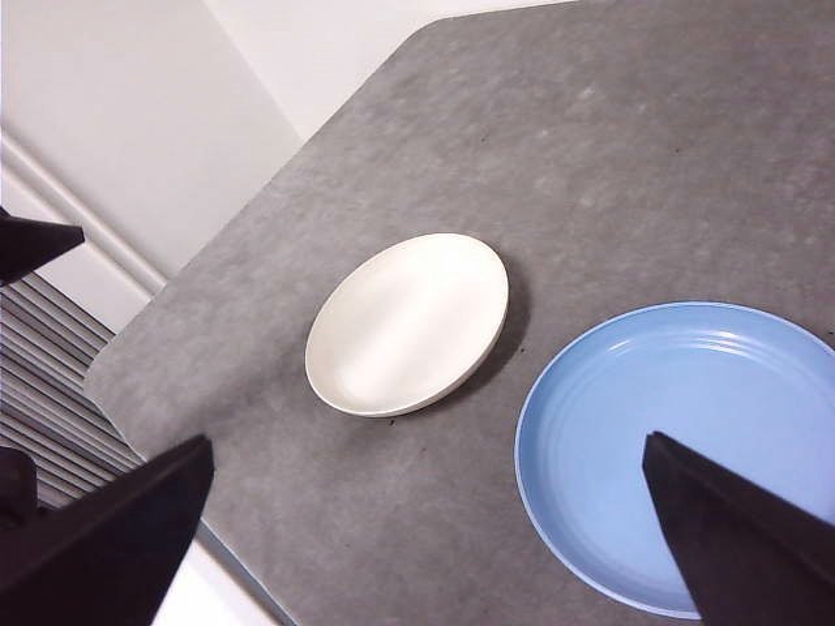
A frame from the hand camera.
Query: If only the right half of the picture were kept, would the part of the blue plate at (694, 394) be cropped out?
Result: no
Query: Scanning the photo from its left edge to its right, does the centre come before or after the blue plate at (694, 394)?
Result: before
